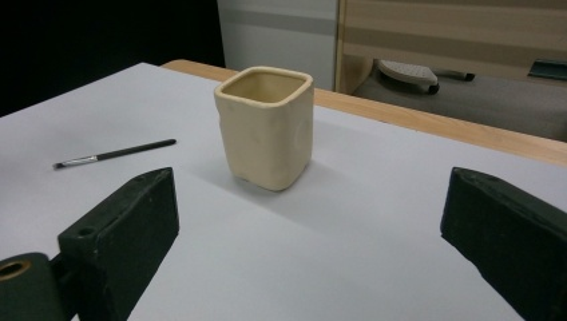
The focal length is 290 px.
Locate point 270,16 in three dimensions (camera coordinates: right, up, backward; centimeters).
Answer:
(-6.5, 75.7, -152.8)

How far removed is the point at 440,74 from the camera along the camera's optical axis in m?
1.96

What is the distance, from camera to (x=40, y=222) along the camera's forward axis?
298 millimetres

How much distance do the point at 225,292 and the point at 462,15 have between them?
136.0cm

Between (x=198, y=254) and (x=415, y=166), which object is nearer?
(x=198, y=254)

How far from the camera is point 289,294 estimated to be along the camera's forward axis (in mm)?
227

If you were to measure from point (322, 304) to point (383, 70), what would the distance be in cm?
186.4

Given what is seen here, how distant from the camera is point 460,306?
213 millimetres

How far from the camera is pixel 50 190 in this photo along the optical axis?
1.103 feet

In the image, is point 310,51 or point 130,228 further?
point 310,51

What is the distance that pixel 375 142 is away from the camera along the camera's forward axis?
38.1 cm

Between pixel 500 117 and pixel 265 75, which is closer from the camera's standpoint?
pixel 265 75

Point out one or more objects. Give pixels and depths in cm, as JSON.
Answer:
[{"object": "matt cream ceramic-looking cup", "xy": [265, 126], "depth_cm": 25.7}]

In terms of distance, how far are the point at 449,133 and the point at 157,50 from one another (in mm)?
1420

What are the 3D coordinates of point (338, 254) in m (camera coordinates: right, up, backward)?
(0.049, -0.082, -0.253)

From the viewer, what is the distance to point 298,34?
59.34 inches

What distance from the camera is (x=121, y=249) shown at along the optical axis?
0.207 ft

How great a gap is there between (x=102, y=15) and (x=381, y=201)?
4.511 feet
